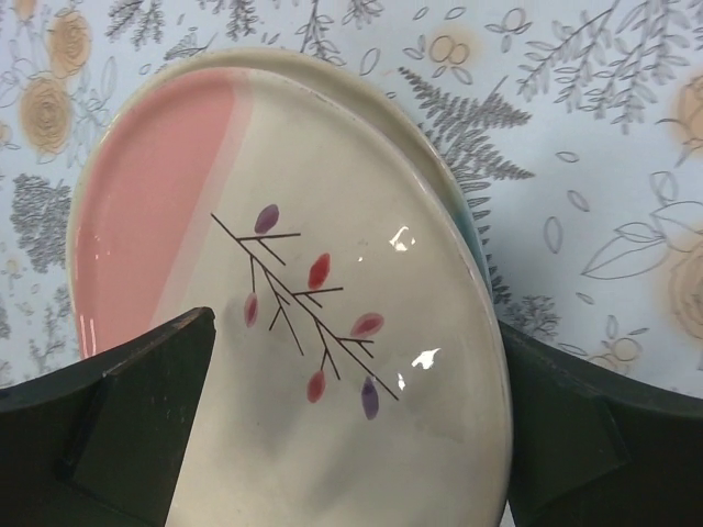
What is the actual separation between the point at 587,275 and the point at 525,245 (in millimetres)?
22

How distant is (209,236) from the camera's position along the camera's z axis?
0.15m

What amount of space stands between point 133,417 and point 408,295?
0.07 metres

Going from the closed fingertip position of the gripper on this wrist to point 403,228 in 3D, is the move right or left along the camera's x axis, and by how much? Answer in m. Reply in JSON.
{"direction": "right", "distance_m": 0.018}

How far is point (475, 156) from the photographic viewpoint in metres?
0.15

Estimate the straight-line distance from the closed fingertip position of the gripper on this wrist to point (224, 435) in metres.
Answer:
0.06

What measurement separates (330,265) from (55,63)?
0.655ft

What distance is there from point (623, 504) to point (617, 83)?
4.84 inches

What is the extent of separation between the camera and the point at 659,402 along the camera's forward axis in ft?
0.23

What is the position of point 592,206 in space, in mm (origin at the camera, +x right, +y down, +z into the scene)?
(83, -20, 142)

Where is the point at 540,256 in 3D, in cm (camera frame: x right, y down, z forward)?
(6.9, -0.4, 15.0)

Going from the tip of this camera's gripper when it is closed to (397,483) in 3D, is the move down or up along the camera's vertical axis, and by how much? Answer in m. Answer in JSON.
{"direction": "down", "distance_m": 0.046}

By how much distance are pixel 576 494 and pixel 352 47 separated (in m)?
0.16

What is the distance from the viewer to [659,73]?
12.9 cm

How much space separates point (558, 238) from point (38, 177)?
264mm

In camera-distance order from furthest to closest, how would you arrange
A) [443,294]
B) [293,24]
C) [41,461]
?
1. [293,24]
2. [443,294]
3. [41,461]

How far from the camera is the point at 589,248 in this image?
144mm

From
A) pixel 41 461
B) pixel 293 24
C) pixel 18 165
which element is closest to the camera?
pixel 41 461

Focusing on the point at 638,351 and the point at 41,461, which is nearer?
the point at 41,461

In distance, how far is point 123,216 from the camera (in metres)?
0.17

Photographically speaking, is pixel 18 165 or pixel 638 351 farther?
pixel 18 165

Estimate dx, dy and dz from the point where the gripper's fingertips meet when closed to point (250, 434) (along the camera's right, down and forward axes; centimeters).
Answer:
(-3.1, 4.1, 0.1)

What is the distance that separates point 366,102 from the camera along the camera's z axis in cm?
15.6

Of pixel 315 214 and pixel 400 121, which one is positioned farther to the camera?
pixel 400 121

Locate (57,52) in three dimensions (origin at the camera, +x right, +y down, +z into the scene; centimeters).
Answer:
(-14.6, -11.0, 21.8)

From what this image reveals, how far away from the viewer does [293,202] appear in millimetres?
134

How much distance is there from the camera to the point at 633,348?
0.473 ft
